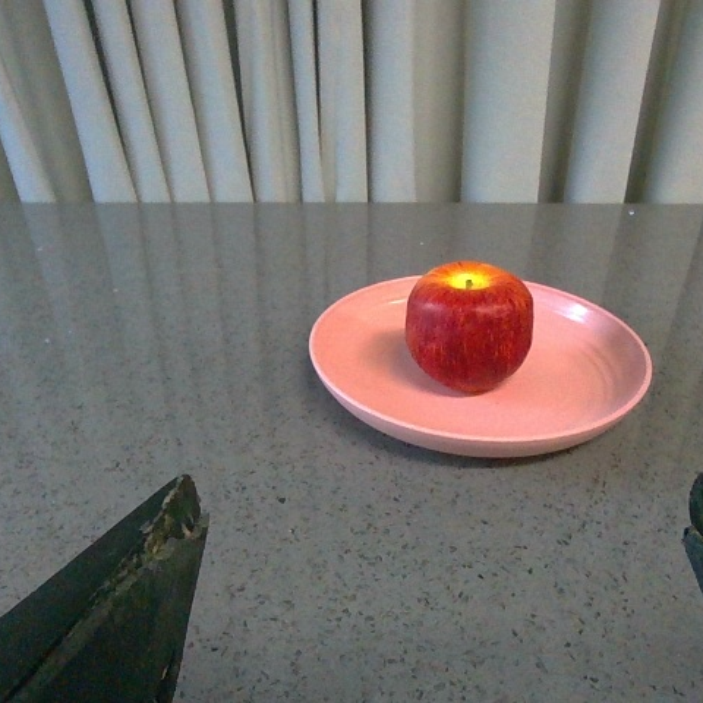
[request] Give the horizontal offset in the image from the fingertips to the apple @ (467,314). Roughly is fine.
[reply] Right 0.04 m.
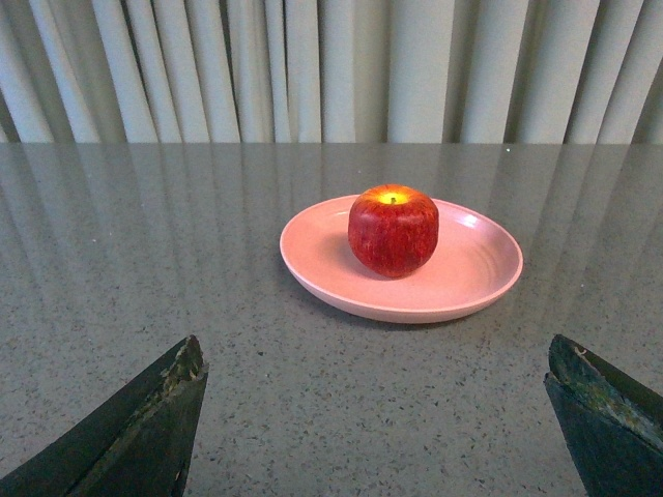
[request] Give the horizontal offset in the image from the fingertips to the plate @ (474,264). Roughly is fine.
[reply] Right 0.11 m.
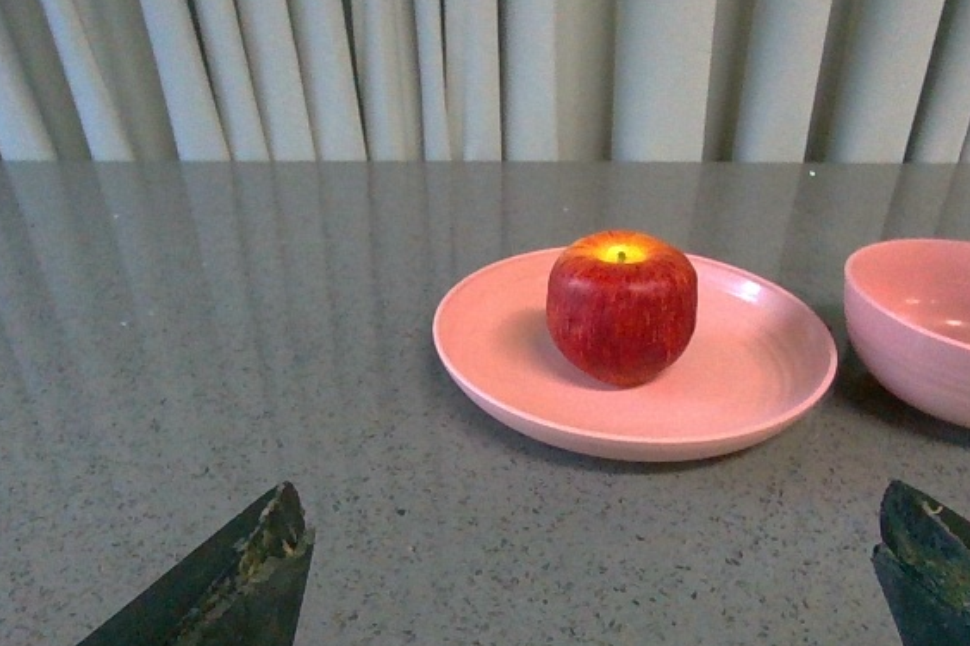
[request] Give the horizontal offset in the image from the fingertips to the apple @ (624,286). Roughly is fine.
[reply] Right 0.04 m.
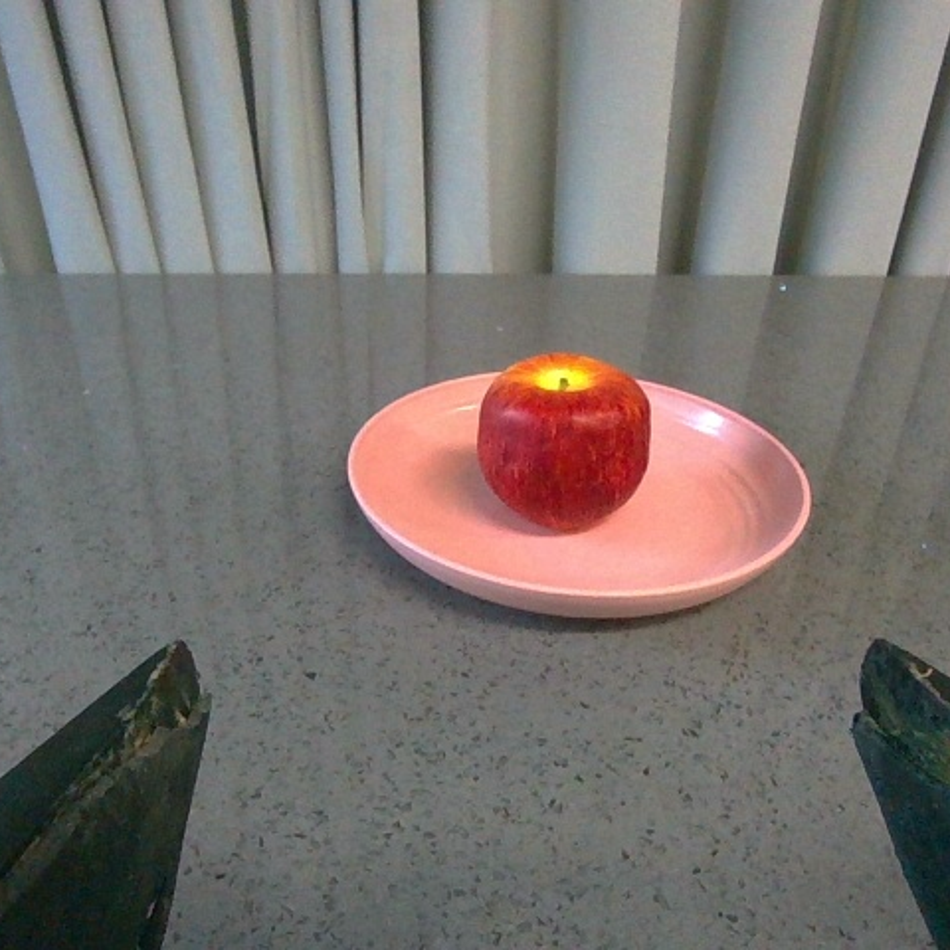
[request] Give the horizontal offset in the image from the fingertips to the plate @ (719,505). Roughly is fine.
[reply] Right 0.11 m.
